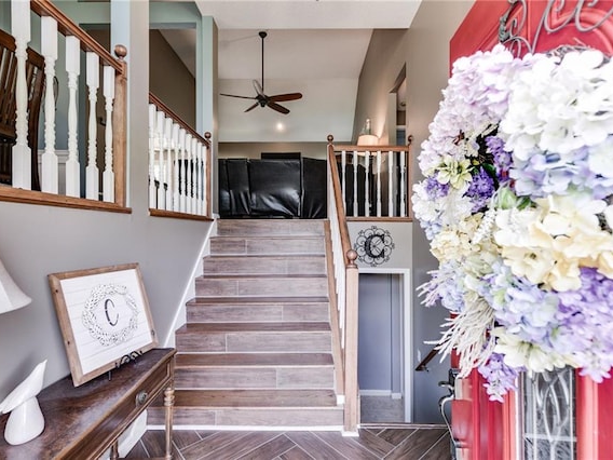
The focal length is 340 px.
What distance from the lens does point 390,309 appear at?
5097mm

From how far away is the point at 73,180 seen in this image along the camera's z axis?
5.35 ft

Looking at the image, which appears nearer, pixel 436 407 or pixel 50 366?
pixel 50 366

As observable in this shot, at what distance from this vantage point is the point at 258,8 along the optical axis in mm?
3739

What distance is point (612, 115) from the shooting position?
49 cm

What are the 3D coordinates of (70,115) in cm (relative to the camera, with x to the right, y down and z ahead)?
(-113, -55, 165)

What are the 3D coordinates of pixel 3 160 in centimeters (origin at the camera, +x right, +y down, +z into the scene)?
(-172, -39, 196)

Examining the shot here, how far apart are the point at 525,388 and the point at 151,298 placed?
215 cm

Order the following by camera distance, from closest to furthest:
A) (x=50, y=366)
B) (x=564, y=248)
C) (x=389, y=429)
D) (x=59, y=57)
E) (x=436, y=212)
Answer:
1. (x=564, y=248)
2. (x=436, y=212)
3. (x=50, y=366)
4. (x=389, y=429)
5. (x=59, y=57)

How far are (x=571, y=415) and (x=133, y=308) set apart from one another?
5.72ft

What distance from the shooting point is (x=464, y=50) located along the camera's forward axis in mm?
1085

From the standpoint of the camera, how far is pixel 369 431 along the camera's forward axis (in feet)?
7.16

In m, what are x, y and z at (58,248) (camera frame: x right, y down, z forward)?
(-1.06, 0.08, 1.47)

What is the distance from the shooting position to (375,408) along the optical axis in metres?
4.87

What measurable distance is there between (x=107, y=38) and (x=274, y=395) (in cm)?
556

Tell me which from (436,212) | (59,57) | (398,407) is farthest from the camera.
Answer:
(398,407)

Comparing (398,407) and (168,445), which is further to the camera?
(398,407)

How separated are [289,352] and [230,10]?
3.62m

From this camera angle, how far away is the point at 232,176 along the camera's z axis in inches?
184

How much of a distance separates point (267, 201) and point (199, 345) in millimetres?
2512

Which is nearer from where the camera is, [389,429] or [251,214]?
[389,429]

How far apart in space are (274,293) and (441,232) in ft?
7.84

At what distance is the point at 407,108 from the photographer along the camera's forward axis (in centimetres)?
412
